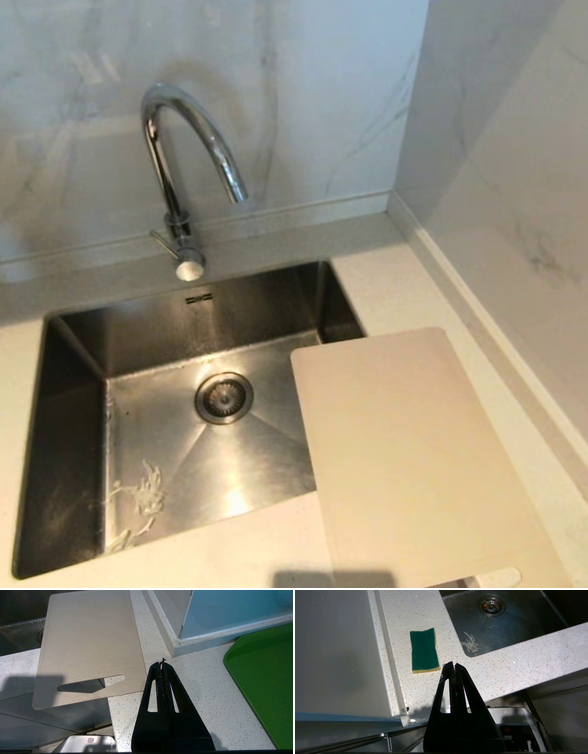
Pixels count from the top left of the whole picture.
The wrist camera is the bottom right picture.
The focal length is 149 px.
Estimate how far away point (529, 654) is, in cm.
31.9
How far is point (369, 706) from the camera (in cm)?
18.9
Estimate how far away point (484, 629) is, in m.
0.593
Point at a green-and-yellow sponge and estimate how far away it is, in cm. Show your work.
Pixel: (424, 650)
Endpoints: (411, 652), (435, 649)
Apparent size = √((435 − 411)² + (652 − 649)²) = 24 px
True size ≈ 5.4 cm
Depth = focal length × true size ÷ apparent size = 149 × 5.4 ÷ 24 = 33.5 cm
